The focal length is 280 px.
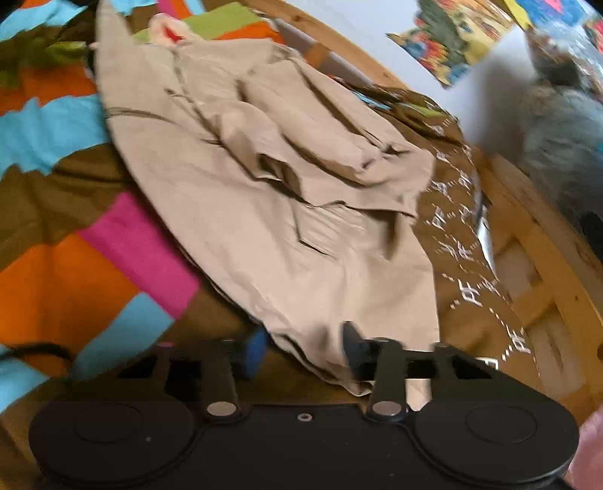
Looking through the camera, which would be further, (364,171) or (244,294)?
(364,171)

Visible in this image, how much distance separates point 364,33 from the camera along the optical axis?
58.7cm

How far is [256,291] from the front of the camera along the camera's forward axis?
172mm

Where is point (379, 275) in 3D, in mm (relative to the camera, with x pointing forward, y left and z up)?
(257, -69, -14)

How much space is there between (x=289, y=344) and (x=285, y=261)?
0.062m

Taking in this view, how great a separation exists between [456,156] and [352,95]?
0.843ft

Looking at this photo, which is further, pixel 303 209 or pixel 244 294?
pixel 303 209

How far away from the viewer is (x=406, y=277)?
0.829ft

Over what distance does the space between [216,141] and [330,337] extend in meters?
0.226

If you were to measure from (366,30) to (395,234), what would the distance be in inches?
26.43

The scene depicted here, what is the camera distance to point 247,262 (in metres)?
0.181

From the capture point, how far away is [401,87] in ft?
2.007

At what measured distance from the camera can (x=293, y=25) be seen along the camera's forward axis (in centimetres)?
55.6

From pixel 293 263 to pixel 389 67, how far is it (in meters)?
0.738

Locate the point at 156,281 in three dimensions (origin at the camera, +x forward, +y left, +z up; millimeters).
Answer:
(152, 89, -12)

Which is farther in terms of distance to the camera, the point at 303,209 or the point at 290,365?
the point at 303,209

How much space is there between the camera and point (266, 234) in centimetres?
20.5

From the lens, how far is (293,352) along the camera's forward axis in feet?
0.532

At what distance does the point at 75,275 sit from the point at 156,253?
0.057 meters

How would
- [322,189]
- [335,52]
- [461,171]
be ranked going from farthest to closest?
[335,52], [461,171], [322,189]

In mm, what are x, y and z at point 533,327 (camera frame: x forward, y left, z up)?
(326, -355, -104)

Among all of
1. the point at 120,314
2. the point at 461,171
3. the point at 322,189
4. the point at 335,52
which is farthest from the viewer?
the point at 335,52

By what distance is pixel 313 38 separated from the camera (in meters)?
0.575
